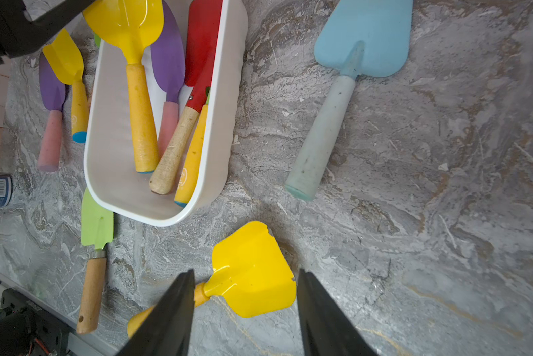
Q: What forward distance along the gripper's pointing direction separates the fingertips from the light blue trowel located at [367, 26]?
A: 16.1 centimetres.
Q: The white storage box located at [101, 152]: nearer than 10 centimetres to the end effector's fingertips? Reply YES or NO.
A: NO.
Q: Tell me how much farther the gripper must advance to line up with the square yellow shovel located at [253, 291].
A: 7.9 centimetres.
